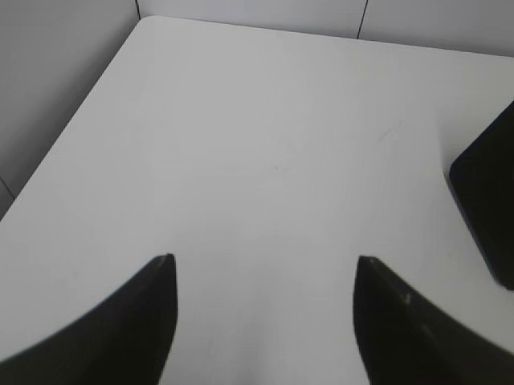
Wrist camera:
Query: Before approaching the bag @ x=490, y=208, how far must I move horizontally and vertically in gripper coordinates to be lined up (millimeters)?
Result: 208 millimetres to the right, 78 millimetres down
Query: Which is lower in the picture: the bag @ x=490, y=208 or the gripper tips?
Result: the gripper tips
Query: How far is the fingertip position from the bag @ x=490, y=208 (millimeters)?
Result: 321 millimetres
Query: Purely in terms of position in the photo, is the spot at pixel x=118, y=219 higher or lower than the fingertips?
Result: higher
